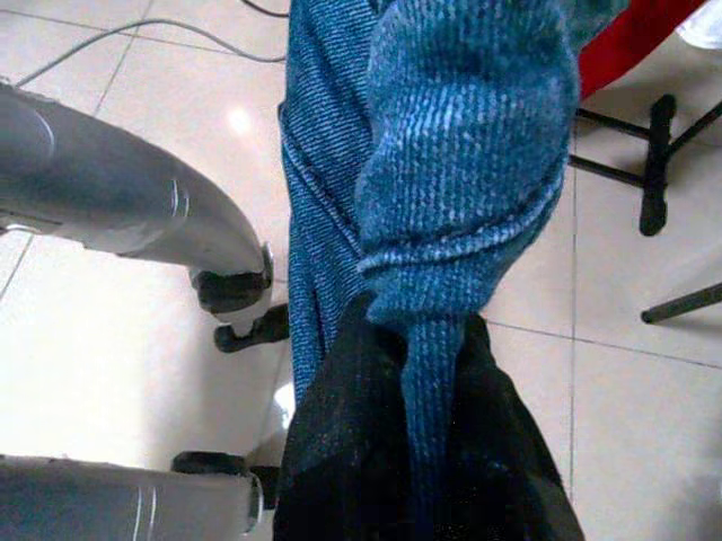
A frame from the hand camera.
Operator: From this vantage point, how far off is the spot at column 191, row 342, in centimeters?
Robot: approx. 83 cm
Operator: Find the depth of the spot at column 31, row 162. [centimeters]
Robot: approx. 28 cm
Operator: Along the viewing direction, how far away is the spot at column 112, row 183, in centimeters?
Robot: approx. 33 cm
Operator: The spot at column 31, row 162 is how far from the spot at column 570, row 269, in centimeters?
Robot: approx. 92 cm
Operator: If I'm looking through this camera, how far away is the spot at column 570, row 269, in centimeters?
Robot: approx. 94 cm
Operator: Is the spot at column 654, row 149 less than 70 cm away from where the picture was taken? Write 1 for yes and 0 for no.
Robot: 0
